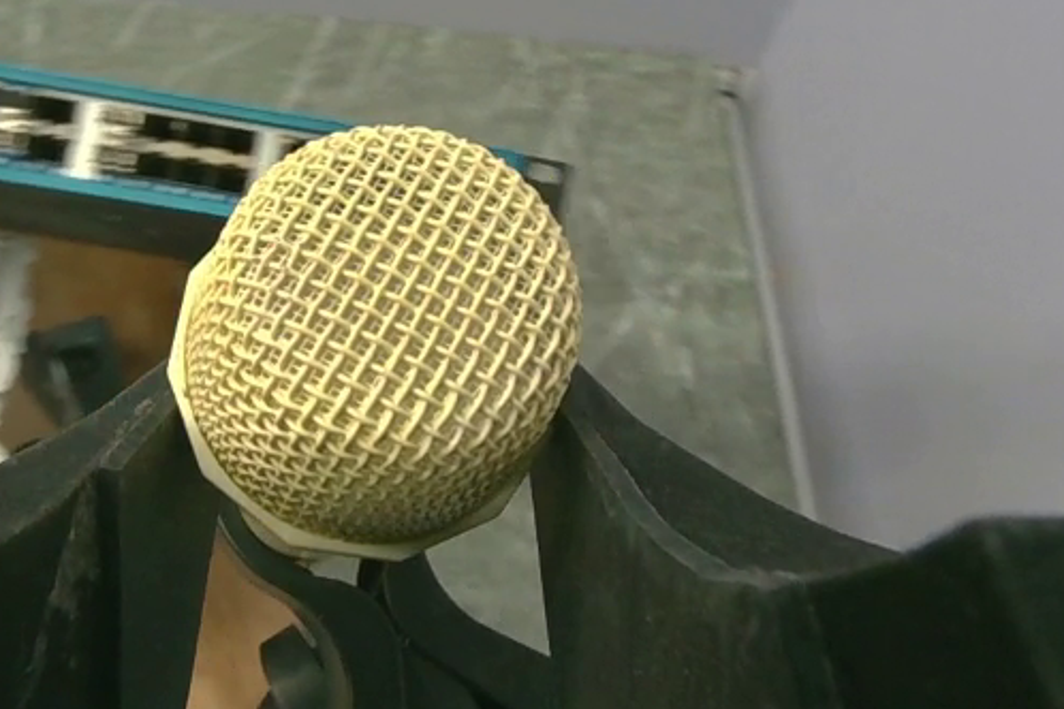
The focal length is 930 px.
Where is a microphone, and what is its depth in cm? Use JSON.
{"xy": [372, 355], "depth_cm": 10.0}
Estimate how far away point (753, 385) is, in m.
0.629
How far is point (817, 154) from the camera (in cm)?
67.8
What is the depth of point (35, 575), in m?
0.070
